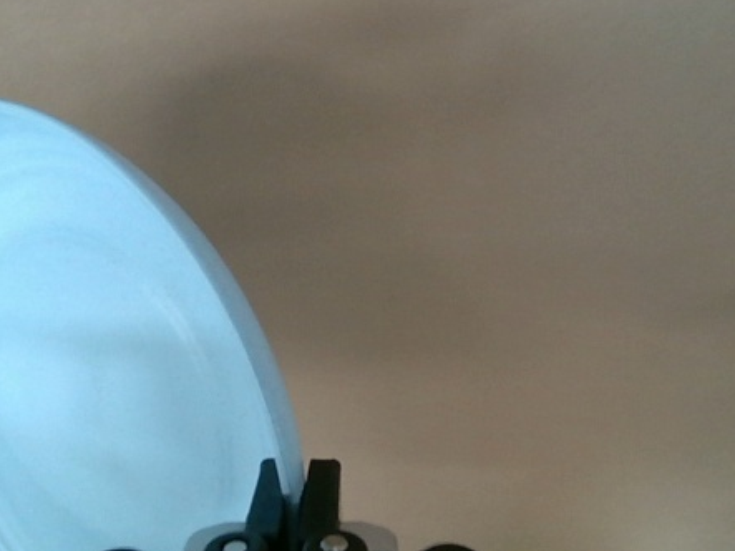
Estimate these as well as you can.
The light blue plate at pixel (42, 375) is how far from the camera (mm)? 224mm from the camera.
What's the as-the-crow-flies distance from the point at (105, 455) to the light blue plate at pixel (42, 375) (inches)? Roughly 1.4in.
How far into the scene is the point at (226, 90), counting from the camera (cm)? 45.9cm from the camera.
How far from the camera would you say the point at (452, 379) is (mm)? 527mm from the camera.
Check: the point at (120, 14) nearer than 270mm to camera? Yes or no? No.
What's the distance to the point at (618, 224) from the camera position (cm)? It's roughly 44.0cm from the lens.
